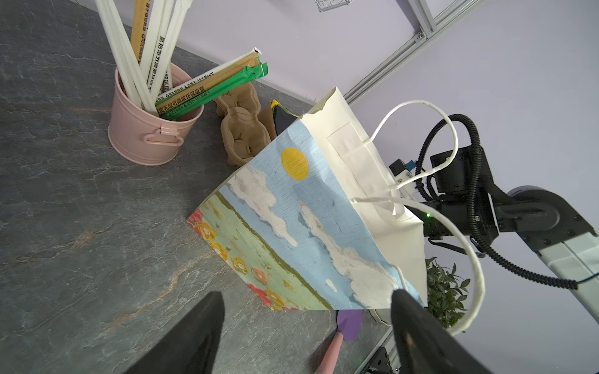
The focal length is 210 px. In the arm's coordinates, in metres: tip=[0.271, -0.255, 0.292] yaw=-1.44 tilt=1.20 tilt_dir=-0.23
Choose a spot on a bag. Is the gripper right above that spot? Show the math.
Bag: at (313, 250)
Where the gripper would land: (148, 327)
Gap right in the image ≈ 0.097 m
Gap up in the image ≈ 0.065 m
Image right, in the arm's axes = (cos(yaw), sin(yaw)) = (cos(-1.44), sin(-1.44)) = (0.130, -0.991)
Image up, in the arm's axes = (-sin(yaw), cos(yaw)) = (0.991, 0.130)
Move = gap right × image right + gap up × image up = 0.097 × (0.130, -0.991) + 0.065 × (0.991, 0.130) = (0.077, -0.088) m
New position = tip + move = (0.271, -0.255) + (0.077, -0.088) = (0.348, -0.343) m
Distance to move = √(0.077² + (-0.088)²) = 0.117 m
Lined up (within 0.02 m)? 0.117 ≥ 0.02, so no
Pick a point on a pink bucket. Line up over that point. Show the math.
Pink bucket: at (146, 138)
Where the gripper would land: (148, 327)
Gap right in the image ≈ -0.085 m
Gap up in the image ≈ 0.183 m
Image right, in the arm's axes = (cos(yaw), sin(yaw)) = (cos(-1.44), sin(-1.44)) = (0.130, -0.991)
Image up, in the arm's axes = (-sin(yaw), cos(yaw)) = (0.991, 0.130)
Move = gap right × image right + gap up × image up = -0.085 × (0.130, -0.991) + 0.183 × (0.991, 0.130) = (0.170, 0.108) m
New position = tip + move = (0.271, -0.255) + (0.170, 0.108) = (0.441, -0.147) m
Distance to move = √(0.170² + 0.108²) = 0.201 m
Lined up before the move (within 0.02 m)? 0.201 ≥ 0.02, so no
